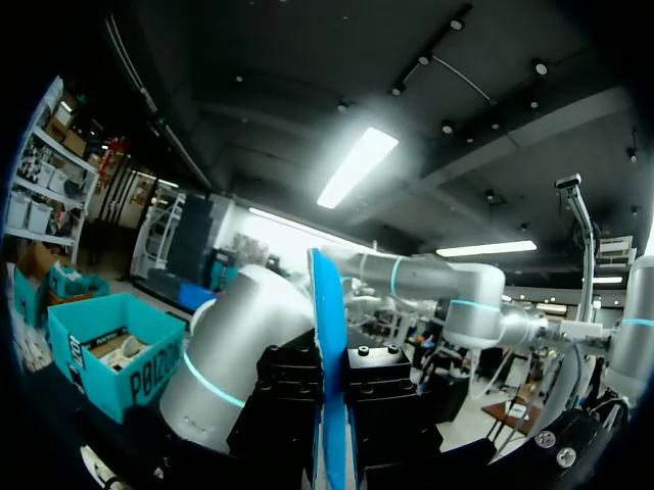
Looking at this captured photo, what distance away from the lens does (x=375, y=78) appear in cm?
141.3

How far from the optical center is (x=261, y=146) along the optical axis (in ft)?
9.25

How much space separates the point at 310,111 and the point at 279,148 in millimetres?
880

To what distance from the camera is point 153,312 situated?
0.53 metres

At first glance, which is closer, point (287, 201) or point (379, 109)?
point (379, 109)

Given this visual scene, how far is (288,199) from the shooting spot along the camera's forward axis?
13.765 feet

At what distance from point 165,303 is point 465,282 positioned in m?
1.55

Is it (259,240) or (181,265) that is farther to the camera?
(259,240)

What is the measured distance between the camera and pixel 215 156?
3.13 metres

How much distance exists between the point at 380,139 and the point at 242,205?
3.51 m

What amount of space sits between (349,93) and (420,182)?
51.39 inches

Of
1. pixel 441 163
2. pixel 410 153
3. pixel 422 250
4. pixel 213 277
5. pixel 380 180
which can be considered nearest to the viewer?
pixel 213 277

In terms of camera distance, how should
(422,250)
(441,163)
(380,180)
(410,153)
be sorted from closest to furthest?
(441,163), (410,153), (380,180), (422,250)

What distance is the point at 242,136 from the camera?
2.65 metres

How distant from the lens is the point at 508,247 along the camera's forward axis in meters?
2.64

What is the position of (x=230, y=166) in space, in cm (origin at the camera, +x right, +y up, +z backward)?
(-199.8, 163.7, -364.0)

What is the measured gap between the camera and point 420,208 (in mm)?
3247

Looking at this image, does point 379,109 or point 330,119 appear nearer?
point 379,109

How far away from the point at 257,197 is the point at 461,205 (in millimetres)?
3640

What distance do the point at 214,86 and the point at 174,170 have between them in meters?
2.62

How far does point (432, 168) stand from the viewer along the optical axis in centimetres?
213.0

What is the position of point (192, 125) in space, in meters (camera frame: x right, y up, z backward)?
(-2.114, 1.896, -2.323)

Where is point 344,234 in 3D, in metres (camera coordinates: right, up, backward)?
(0.231, 0.334, -4.304)
